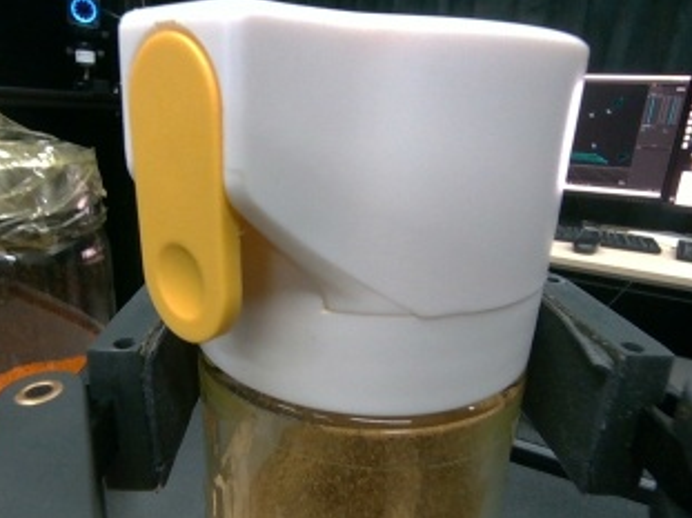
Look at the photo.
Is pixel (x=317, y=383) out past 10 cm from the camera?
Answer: no
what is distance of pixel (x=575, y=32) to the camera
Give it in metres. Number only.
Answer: 1.531
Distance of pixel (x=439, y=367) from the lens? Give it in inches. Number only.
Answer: 2.5
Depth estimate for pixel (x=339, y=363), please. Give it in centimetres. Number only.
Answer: 6.1
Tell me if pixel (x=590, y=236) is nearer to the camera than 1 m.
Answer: no
